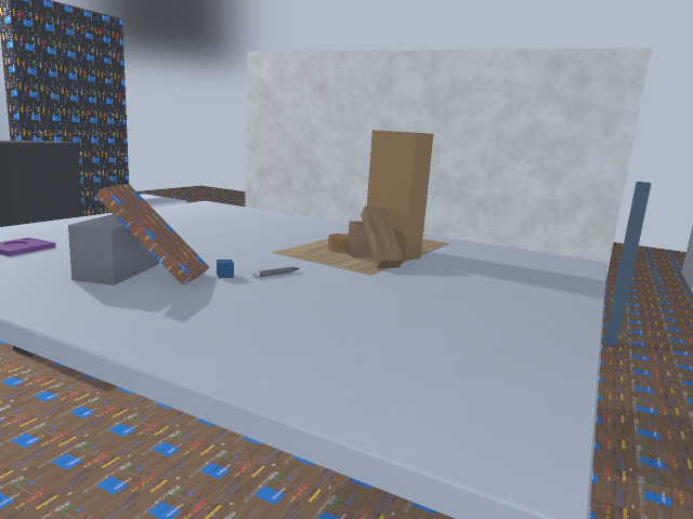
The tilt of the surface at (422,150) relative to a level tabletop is 90°.
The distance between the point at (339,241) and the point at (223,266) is 11.2 inches.
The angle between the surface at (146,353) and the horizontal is 0°.
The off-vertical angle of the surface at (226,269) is 1°.
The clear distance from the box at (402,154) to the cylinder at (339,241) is 2.2 inches.
